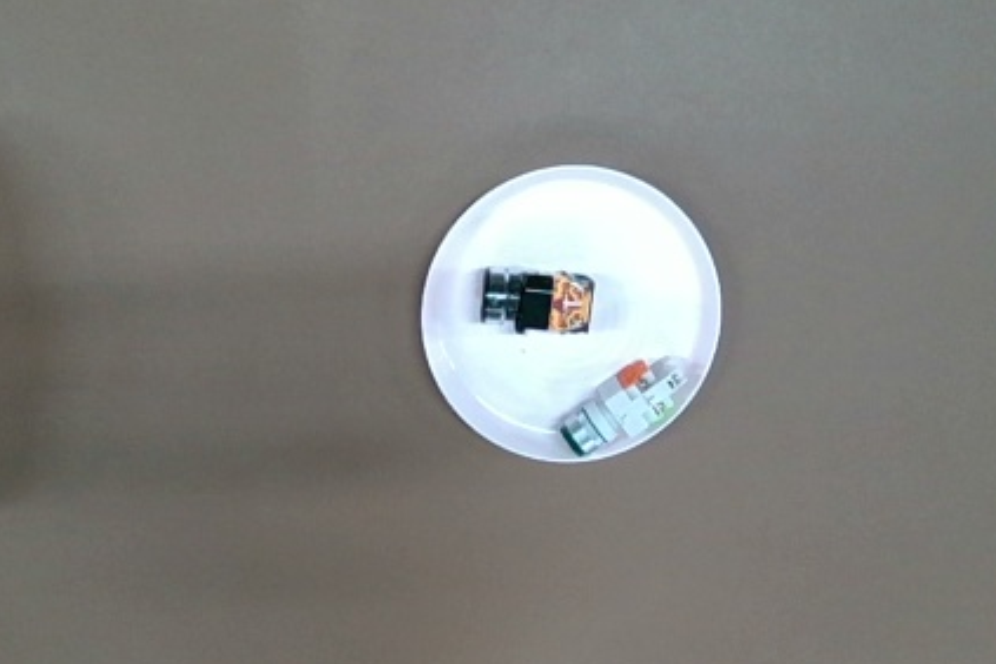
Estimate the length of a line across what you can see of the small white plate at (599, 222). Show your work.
Physical span ≈ 18.5 cm
Opposite edges: (422, 313), (719, 313)
Apparent span = 719 - 422 = 297 px
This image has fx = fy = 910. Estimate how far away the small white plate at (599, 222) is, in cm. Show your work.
Distance from the camera = focal length · physical span / apparent span = 910 · 18.5 / 297 = 56.7 cm
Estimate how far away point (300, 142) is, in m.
0.55
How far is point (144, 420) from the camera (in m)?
0.60
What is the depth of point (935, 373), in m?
0.58
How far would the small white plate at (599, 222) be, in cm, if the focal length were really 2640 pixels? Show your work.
Distance from the camera = focal length · physical span / apparent span = 2640 · 18.5 / 297 = 164.4 cm
